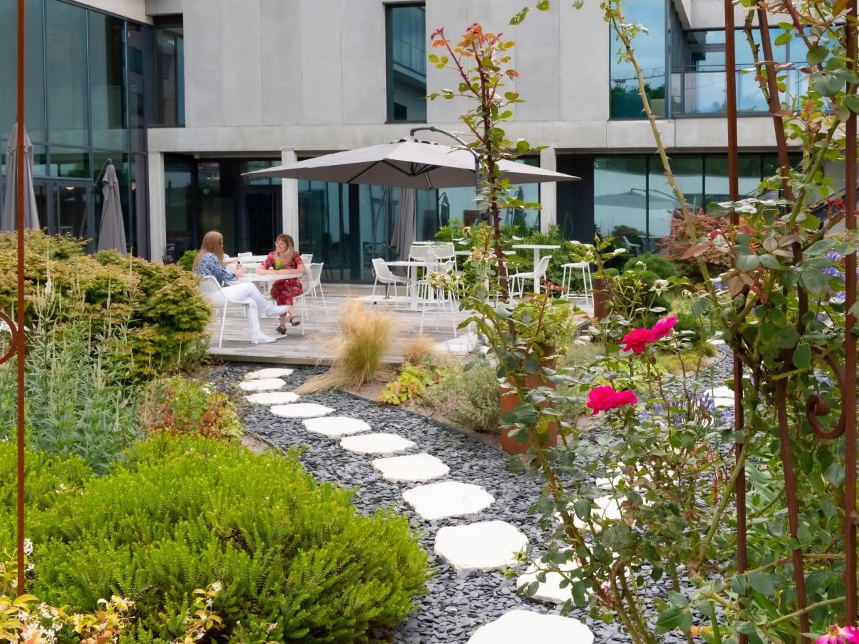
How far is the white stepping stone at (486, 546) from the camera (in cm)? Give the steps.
Edge pixels: (433, 549), (527, 541)
True size ~ 38.3 cm
Size in pixels = sqrt((527 - 433)**2 + (549 - 541)**2) = 94 px
Focal length ~ 820 px
Depth = focal length * true size / size in pixels = 820 * 38.3 / 94 = 334.1 cm
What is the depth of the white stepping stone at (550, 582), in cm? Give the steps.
Edge pixels: (516, 586), (571, 586)
True size ~ 19.1 cm
Size in pixels = 571 - 516 = 55 px
Depth = focal length * true size / size in pixels = 820 * 19.1 / 55 = 284.8 cm
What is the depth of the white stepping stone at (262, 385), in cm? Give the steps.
Edge pixels: (239, 387), (285, 383)
True size ~ 38.0 cm
Size in pixels = sqrt((285 - 239)**2 + (387 - 383)**2) = 46 px
Depth = focal length * true size / size in pixels = 820 * 38.0 / 46 = 677.4 cm
